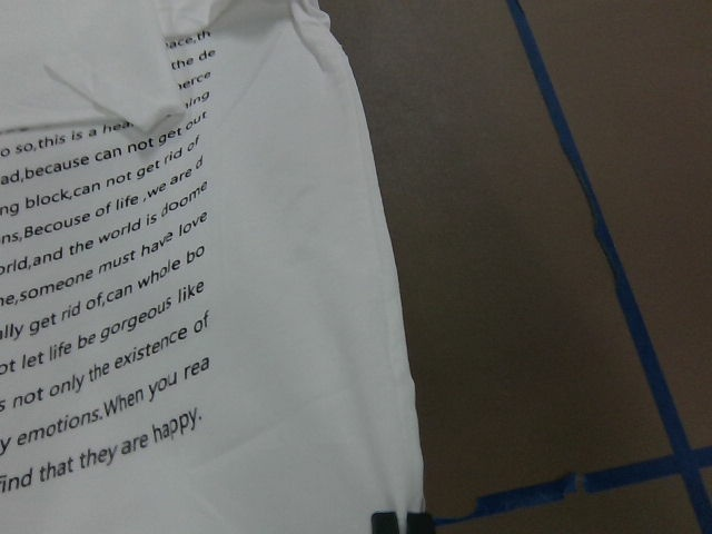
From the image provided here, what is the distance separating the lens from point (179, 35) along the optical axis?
0.344 meters

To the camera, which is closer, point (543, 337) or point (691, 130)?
point (543, 337)

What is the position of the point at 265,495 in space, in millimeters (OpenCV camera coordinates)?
(-43, 107, 238)

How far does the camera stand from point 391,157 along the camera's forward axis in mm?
376

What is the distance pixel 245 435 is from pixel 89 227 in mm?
157

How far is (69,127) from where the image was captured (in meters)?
0.329

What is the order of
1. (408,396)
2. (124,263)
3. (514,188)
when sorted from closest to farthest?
(408,396)
(124,263)
(514,188)

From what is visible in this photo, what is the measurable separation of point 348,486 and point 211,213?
0.167 metres

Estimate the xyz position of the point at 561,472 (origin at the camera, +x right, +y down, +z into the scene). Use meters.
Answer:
(0.119, 0.121, 0.301)

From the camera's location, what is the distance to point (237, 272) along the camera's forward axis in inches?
10.86

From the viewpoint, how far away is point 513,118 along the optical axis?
15.07 inches

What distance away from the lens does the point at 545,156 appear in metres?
0.371

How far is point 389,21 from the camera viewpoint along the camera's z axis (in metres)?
0.416

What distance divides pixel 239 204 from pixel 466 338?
16.4cm

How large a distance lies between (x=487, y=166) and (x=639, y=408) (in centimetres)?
18.6

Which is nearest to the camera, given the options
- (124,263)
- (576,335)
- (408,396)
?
(408,396)

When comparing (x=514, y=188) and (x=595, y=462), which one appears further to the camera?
(x=514, y=188)

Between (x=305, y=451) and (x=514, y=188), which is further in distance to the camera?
(x=514, y=188)

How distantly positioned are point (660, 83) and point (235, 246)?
1.113 feet

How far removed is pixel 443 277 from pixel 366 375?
13.1 cm

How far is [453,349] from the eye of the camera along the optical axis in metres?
0.329

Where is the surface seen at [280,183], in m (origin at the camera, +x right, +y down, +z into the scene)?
(-0.043, -0.047, 0.292)

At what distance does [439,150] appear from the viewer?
37.6 cm
